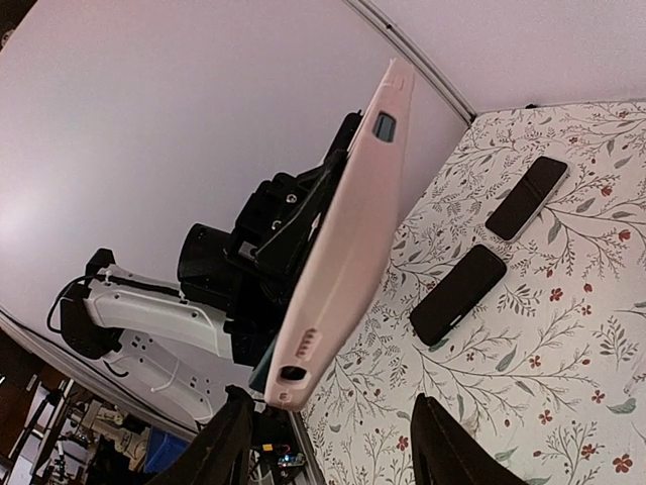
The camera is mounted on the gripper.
For my depth test, please say which of point [481, 263] and point [464, 399] is the farther object. Return JSON. -> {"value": "point [481, 263]"}
what's the gap in depth from point [463, 357] to point [293, 55]
I need it in centimetres. Return JSON. -> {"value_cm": 24.1}
How much distance separates the camera from point [302, 419] (centimetres)? Return JSON. -> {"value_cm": 54.1}
Can you measure point [463, 357] to point [351, 25] (centimetres)? Return JSON. -> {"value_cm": 65.9}
